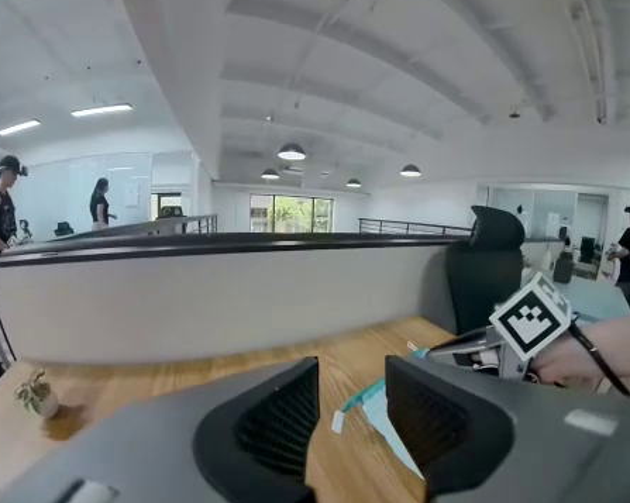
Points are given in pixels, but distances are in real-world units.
How distant is the point at (309, 93) from the point at (316, 226)? Round it. 4.0 meters
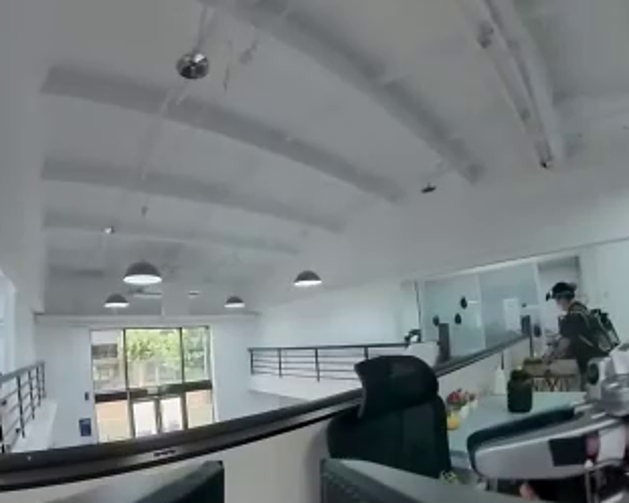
How distant is the point at (332, 116) from the point at (332, 51)? Round it. 1.0 meters
